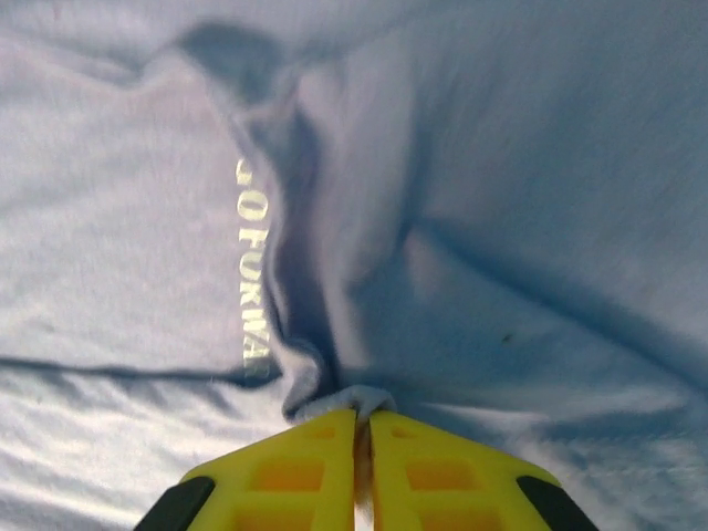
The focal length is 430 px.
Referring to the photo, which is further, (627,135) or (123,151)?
(123,151)

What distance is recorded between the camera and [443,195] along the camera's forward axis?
103mm

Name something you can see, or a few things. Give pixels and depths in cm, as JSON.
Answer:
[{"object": "white chest lettering", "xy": [252, 278], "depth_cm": 13.0}]

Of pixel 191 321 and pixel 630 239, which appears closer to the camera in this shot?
pixel 630 239

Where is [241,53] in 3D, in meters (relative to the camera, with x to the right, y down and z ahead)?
(-0.028, -0.052, 0.104)

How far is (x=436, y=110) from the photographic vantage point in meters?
0.097

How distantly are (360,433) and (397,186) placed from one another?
5.6 cm

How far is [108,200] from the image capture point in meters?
0.132

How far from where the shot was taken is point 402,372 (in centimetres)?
11.6

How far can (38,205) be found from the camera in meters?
0.139

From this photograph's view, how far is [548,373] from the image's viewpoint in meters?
0.110

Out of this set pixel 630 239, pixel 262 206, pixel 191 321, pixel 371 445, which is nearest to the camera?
pixel 371 445

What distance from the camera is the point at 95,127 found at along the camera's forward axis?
12.3 cm

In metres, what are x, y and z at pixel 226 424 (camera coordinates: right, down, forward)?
(-0.045, 0.054, 0.150)

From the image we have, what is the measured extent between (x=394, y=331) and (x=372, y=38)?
2.78 inches

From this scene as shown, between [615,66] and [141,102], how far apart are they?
0.382 feet

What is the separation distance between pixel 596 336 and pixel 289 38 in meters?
0.104

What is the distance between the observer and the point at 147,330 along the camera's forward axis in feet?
0.486
